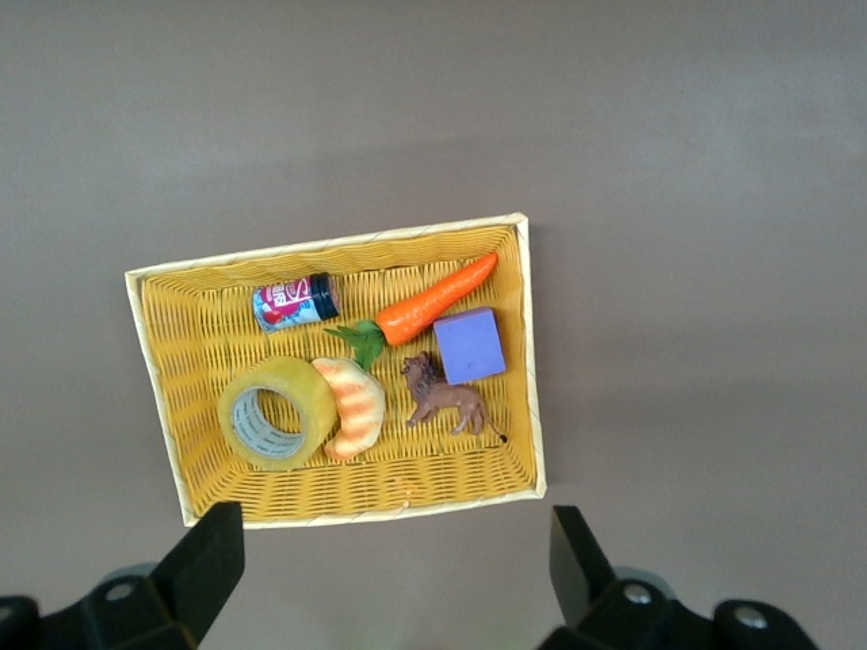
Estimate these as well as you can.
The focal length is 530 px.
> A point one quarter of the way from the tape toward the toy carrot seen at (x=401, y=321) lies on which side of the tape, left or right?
right
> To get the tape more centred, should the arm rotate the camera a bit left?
yes
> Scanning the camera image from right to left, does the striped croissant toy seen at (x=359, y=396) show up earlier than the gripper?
no
